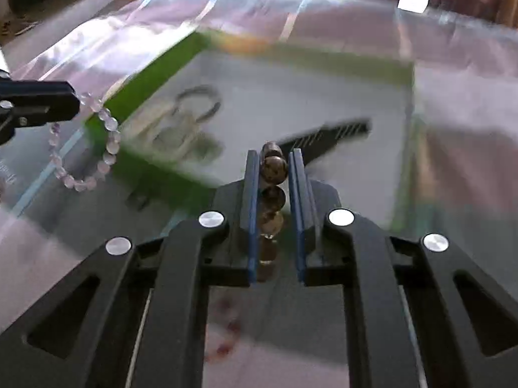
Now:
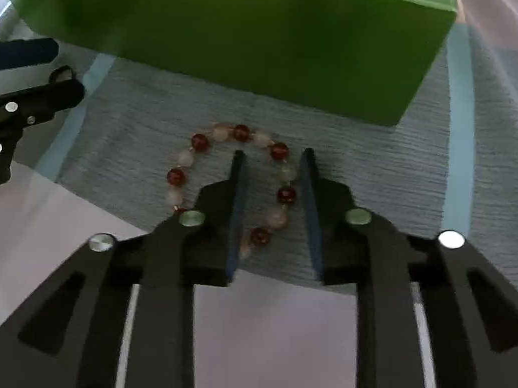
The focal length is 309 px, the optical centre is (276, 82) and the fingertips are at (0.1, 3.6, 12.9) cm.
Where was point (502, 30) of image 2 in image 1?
[465, 198]
